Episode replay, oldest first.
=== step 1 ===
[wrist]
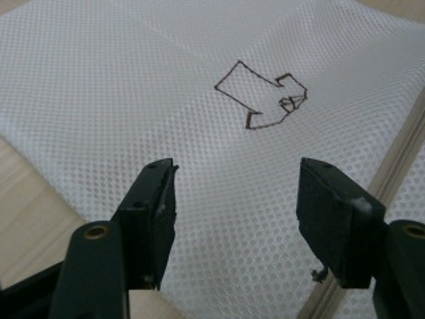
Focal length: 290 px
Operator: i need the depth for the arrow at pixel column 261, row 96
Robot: Approximately 0.211 metres
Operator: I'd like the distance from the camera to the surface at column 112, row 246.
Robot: Approximately 0.063 metres
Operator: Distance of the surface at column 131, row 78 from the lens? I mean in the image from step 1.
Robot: Approximately 0.217 metres
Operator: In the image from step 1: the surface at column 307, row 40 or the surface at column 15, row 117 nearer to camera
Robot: The surface at column 15, row 117
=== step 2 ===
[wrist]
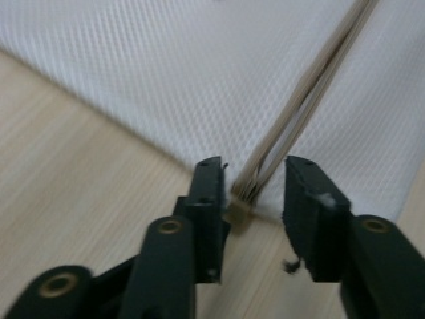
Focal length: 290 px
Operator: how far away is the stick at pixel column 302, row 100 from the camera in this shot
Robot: Approximately 0.170 metres
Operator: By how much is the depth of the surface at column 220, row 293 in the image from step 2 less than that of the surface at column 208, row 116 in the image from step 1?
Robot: 0.069 metres
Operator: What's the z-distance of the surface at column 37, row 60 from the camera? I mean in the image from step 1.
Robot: Approximately 0.226 metres
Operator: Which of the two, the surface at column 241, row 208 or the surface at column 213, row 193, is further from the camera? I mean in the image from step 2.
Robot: The surface at column 241, row 208
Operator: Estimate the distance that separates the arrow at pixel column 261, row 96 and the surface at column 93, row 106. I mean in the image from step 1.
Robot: Approximately 0.121 metres
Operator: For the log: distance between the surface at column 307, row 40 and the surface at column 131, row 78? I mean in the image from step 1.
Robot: Approximately 0.147 metres
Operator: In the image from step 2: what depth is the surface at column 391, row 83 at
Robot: Approximately 0.180 metres
